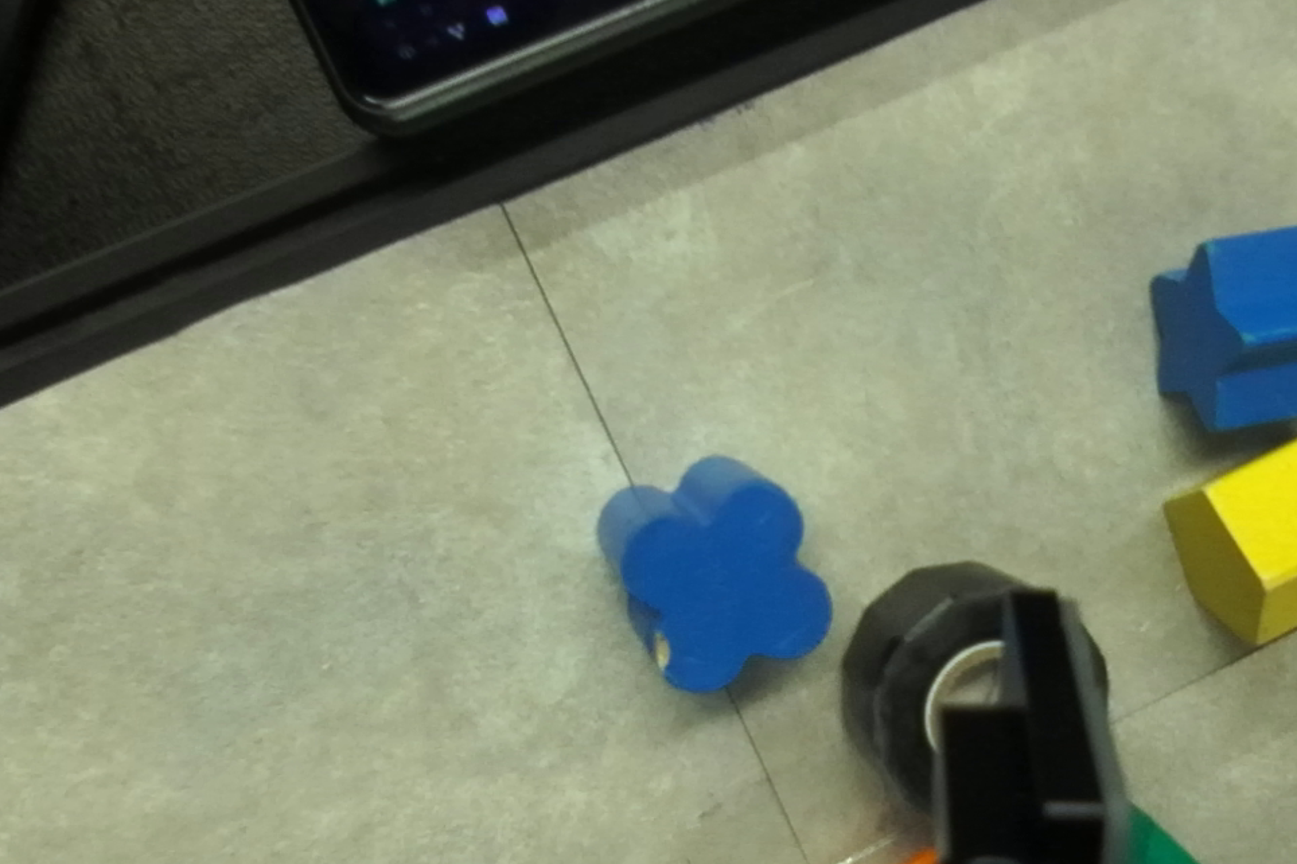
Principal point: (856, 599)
Report x, y, z in mm for the black tape roll, relative to the camera, with axes x right, y down, z forward.
(17, 2, 309)
